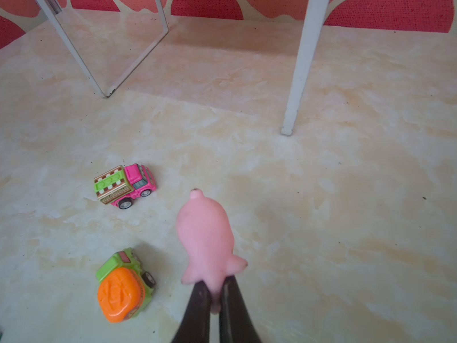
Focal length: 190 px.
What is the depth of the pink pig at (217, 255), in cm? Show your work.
Real span ≈ 3.4 cm
Edge pixels: (176, 226), (240, 272)
Span in pixels = √((240 − 176)² + (272 − 226)²) = 79 px
Distance from the camera = focal length × real span ÷ span in pixels = 190 × 3.4 ÷ 79 = 8.2 cm
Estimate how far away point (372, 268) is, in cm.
15.1
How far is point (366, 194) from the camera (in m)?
0.18
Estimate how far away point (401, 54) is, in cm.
27.6
